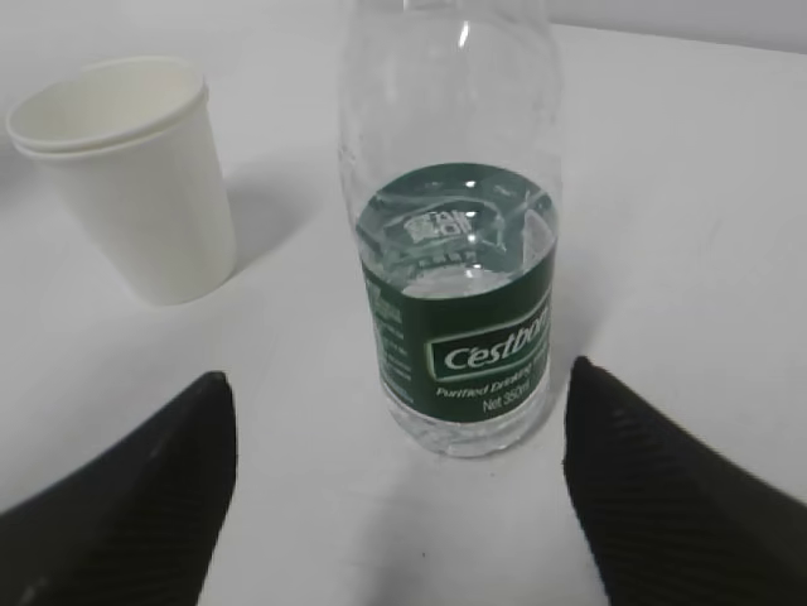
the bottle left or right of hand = right
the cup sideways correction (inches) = 3.8 left
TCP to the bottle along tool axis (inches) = 1.4
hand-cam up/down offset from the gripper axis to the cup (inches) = 0.5 up
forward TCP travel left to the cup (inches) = 4.9
